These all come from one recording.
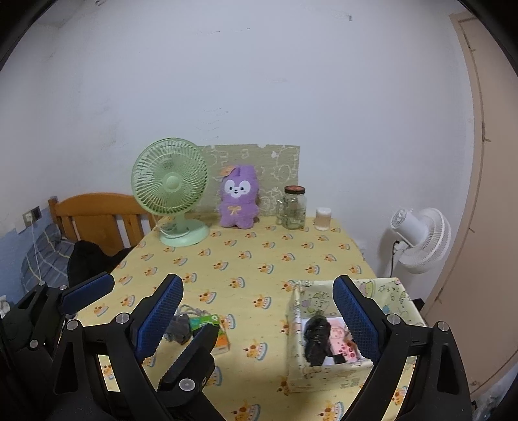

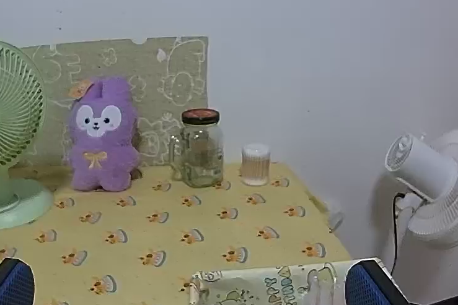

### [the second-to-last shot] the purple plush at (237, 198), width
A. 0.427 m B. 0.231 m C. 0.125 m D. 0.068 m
C

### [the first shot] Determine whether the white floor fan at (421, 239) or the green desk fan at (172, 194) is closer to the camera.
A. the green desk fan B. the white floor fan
A

